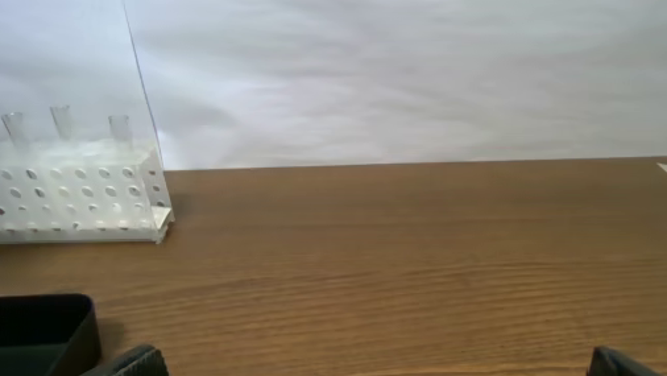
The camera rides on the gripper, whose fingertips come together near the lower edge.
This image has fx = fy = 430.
Could you estimate how far the rack at pixel [69, 197] is from the camera, in meters? Return JSON.
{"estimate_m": 0.42}
Please report the left/right offset of the rack at pixel [69, 197] from the gripper. (in meters) Return JSON. Count right as positive.
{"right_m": -0.32}
